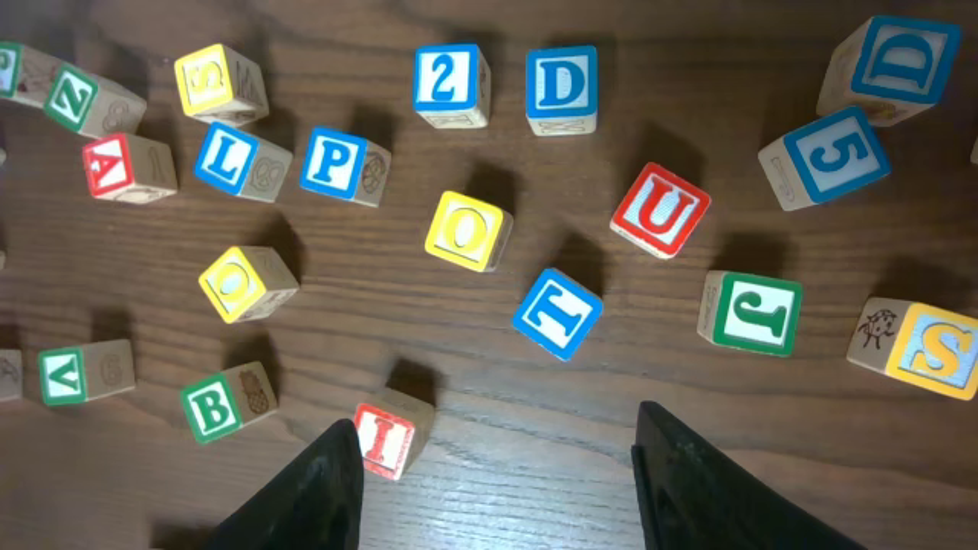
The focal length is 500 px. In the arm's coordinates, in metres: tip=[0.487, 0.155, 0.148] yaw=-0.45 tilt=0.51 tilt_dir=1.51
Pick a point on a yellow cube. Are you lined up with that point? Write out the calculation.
Yellow cube: pixel (474, 223)
Spot straight below the gripper: (550, 356)
Offset right in the picture: about -0.031 m
Offset up in the picture: about 0.062 m
Picture right, in the arm's axes = (cos(yaw), sin(yaw)) = (cos(-0.45), sin(-0.45)) = (0.900, -0.435)
Picture up, in the arm's axes = (-sin(yaw), cos(yaw)) = (0.435, 0.900)
Move = offset right * picture right + offset up * picture up = -0.031 * (0.900, -0.435) + 0.062 * (0.435, 0.900) = (-0.001, 0.069) m
Target = tip + move = (0.487, 0.155) + (-0.001, 0.069) = (0.486, 0.224) m
Distance to move = sqrt((-0.001)^2 + 0.069^2) = 0.069 m
Lined up (within 0.02 m)? 0.069 >= 0.02, so no
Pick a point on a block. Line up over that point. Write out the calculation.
Block: pixel (888, 74)
Spot straight below the gripper: (550, 356)
Offset right in the picture: about 0.131 m
Offset up in the picture: about 0.115 m
Picture right, in the arm's axes = (cos(yaw), sin(yaw)) = (cos(-0.45), sin(-0.45)) = (0.900, -0.435)
Picture up, in the arm's axes = (-sin(yaw), cos(yaw)) = (0.435, 0.900)
Move = offset right * picture right + offset up * picture up = 0.131 * (0.900, -0.435) + 0.115 * (0.435, 0.900) = (0.168, 0.047) m
Target = tip + move = (0.487, 0.155) + (0.168, 0.047) = (0.655, 0.202) m
Distance to move = sqrt(0.168^2 + 0.047^2) = 0.174 m
Lined up to begin with (within 0.02 m)? 0.174 >= 0.02, so no
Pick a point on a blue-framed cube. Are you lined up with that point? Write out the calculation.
Blue-framed cube: pixel (561, 307)
Spot straight below the gripper: (550, 356)
Offset right in the picture: about 0.008 m
Offset up in the picture: about 0.025 m
Picture right, in the arm's axes = (cos(yaw), sin(yaw)) = (cos(-0.45), sin(-0.45)) = (0.900, -0.435)
Picture up, in the arm's axes = (-sin(yaw), cos(yaw)) = (0.435, 0.900)
Move = offset right * picture right + offset up * picture up = 0.008 * (0.900, -0.435) + 0.025 * (0.435, 0.900) = (0.018, 0.019) m
Target = tip + move = (0.487, 0.155) + (0.018, 0.019) = (0.505, 0.174) m
Distance to move = sqrt(0.018^2 + 0.019^2) = 0.026 m
Lined up (within 0.02 m)? 0.026 >= 0.02, so no
